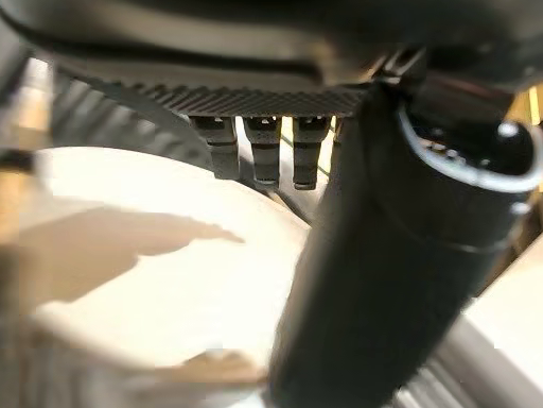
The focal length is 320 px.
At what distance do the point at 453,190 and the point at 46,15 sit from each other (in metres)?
0.066

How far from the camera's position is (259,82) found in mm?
62

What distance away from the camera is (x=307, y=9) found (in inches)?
1.82

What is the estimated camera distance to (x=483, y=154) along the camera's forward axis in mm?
54

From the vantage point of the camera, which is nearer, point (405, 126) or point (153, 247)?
point (405, 126)

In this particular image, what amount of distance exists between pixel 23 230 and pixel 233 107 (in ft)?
0.376

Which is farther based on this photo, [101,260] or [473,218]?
[101,260]

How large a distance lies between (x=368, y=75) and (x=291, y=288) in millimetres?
53

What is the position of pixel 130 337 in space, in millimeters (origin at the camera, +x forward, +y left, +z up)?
(139, 57, -55)

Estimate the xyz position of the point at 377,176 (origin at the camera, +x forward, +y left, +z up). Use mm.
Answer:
(57, -19, 5)

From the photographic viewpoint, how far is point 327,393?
8.4 centimetres

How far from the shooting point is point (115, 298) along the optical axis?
14.6 centimetres

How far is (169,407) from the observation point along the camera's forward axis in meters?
0.135

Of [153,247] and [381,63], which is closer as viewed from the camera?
[381,63]

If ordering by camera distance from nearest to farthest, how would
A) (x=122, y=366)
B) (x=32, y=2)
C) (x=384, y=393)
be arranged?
(x=32, y=2) < (x=384, y=393) < (x=122, y=366)

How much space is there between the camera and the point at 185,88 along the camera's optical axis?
69 millimetres

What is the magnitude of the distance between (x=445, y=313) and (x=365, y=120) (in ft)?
0.139

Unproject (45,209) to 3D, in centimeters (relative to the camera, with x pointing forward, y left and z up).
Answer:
(15.3, 9.8, -0.3)

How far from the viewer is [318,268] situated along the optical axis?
7.1 cm

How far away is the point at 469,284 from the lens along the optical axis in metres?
0.059

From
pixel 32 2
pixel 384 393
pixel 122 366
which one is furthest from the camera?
pixel 122 366

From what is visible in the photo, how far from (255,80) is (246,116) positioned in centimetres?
2.1
